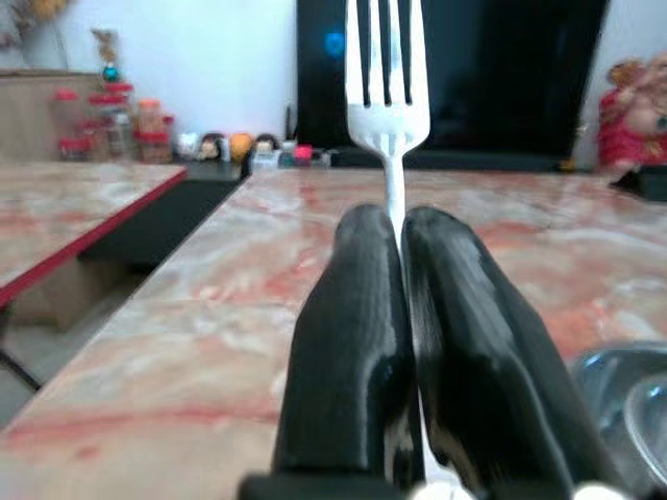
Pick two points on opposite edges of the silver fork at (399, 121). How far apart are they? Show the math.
True size ≈ 2.3 cm
Endpoints: (348, 125), (428, 120)
Size in the image = √((428 − 348)² + (125 − 120)²) = 80 px
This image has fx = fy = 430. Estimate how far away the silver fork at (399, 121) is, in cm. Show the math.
Depth = focal length × true size ÷ size in the image = 430 × 2.3 ÷ 80 = 12.4 cm
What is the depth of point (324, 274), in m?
0.08
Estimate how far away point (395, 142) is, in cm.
12.0
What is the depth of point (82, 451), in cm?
25.2
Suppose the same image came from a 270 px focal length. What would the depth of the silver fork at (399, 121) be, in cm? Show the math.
Depth = focal length × true size ÷ size in the image = 270 × 2.3 ÷ 80 = 7.8 cm
